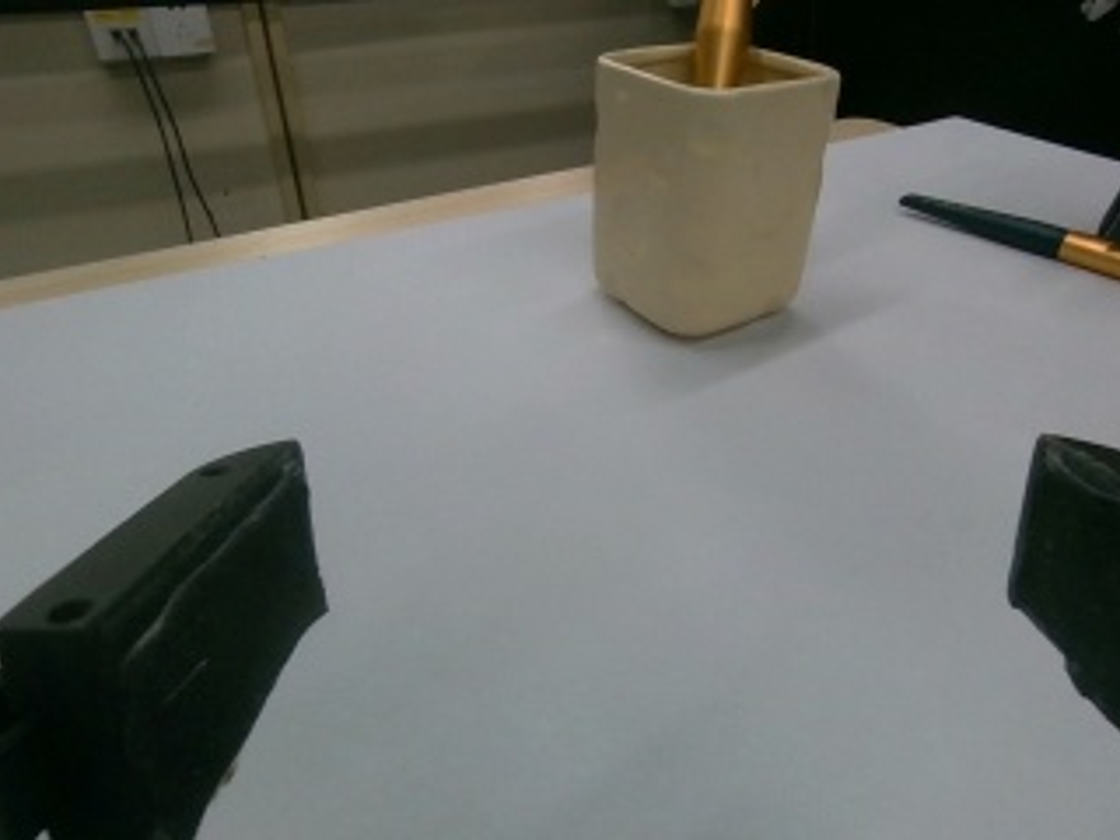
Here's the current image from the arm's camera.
Relative to the grasped brush located at (x=1072, y=250), is steering to the right a move toward or away from it? -> Toward.
Told to pick the object farther right in the photo, which should the robot choose: the cream cup located at (x=708, y=187) or the grasped brush located at (x=1072, y=250)? -> The grasped brush.
